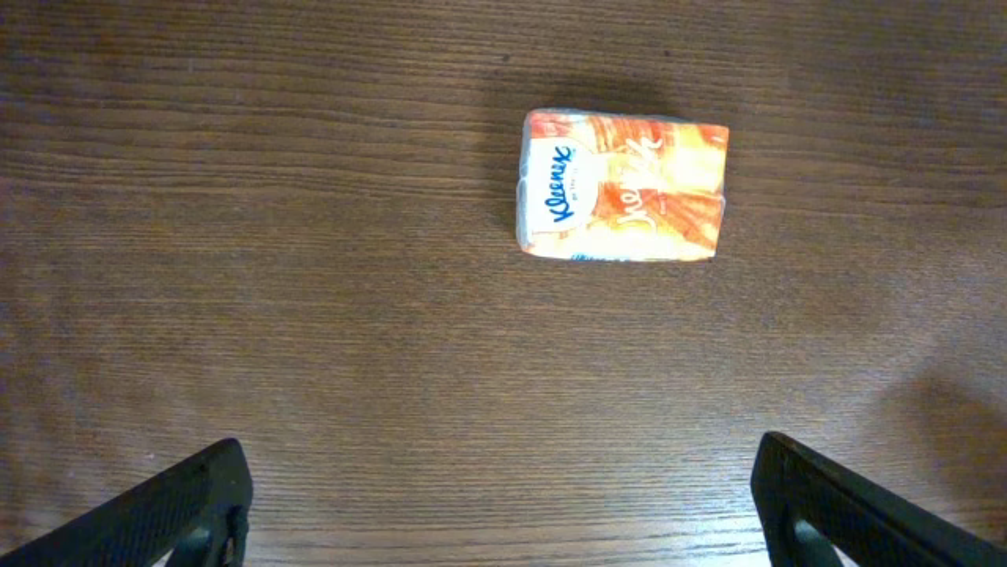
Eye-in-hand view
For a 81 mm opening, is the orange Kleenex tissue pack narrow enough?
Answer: yep
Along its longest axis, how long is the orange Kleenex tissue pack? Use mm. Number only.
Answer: 77
